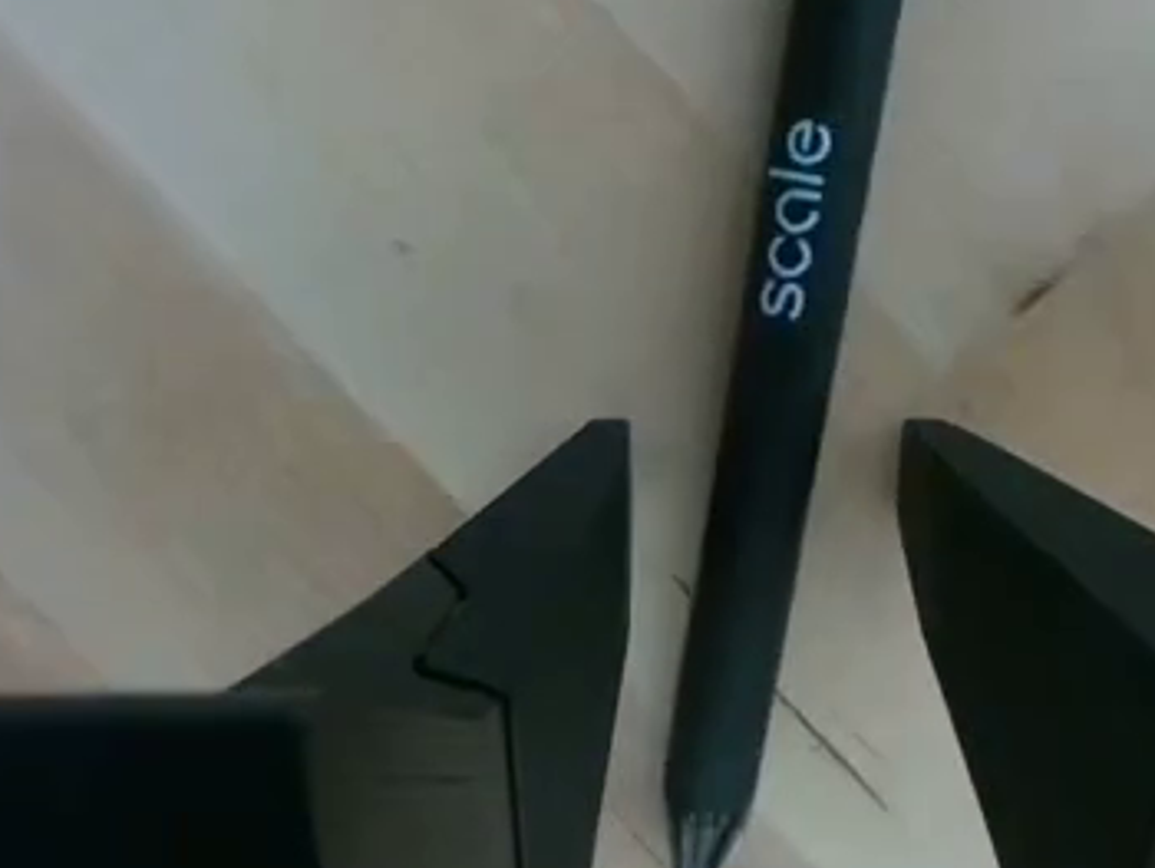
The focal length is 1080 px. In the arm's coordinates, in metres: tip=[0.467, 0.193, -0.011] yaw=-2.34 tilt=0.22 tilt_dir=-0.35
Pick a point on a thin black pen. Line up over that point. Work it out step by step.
Thin black pen: pixel (787, 229)
Spot straight below the gripper: (786, 477)
Offset right in the image ≈ 0.000 m
Offset up in the image ≈ 0.026 m
Image right, in the arm's axes = (cos(yaw), sin(yaw)) = (cos(-2.34), sin(-2.34)) = (-0.696, -0.718)
Image up, in the arm's axes = (-sin(yaw), cos(yaw)) = (0.718, -0.696)
Move = offset right * image right + offset up * image up = 0.000 * (-0.696, -0.718) + 0.026 * (0.718, -0.696) = (0.019, -0.018) m
Goal = tip + move = (0.467, 0.193) + (0.019, -0.018) = (0.486, 0.175) m
Distance to move = sqrt(0.019^2 + (-0.018)^2) = 0.026 m
Lined up before moving (within 0.02 m)? 0.026 >= 0.02, so no
